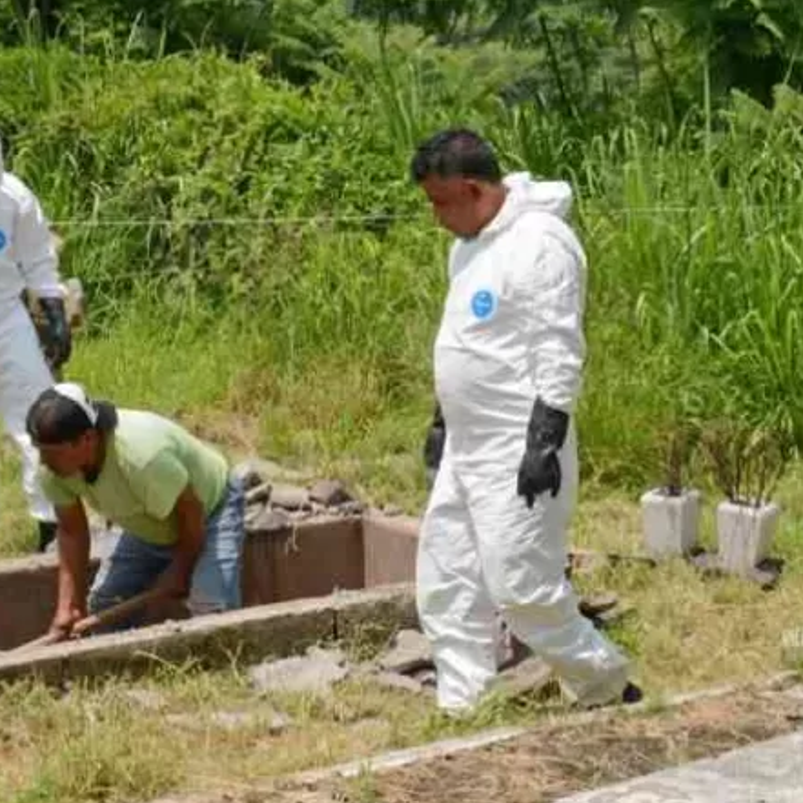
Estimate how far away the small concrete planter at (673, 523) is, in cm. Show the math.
Edge pixels: (664, 487), (664, 559)
Physical size ≈ 25.4 cm
Apparent size = 559 - 487 = 72 px
Focal length ≈ 1990 px
Depth = focal length * physical size / apparent size = 1990 * 25.4 / 72 = 702.0 cm
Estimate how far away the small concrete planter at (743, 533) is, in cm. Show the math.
Edge pixels: (747, 503), (747, 575)
Physical size ≈ 25.2 cm
Apparent size = 575 - 503 = 72 px
Depth = focal length * physical size / apparent size = 1990 * 25.2 / 72 = 696.5 cm
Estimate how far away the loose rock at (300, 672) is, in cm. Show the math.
Edge pixels: (254, 688), (348, 660)
Physical size ≈ 29.5 cm
Apparent size = sqrt((348 - 254)^2 + (688 - 660)^2) = 98 px
Depth = focal length * physical size / apparent size = 1990 * 29.5 / 98 = 599.0 cm
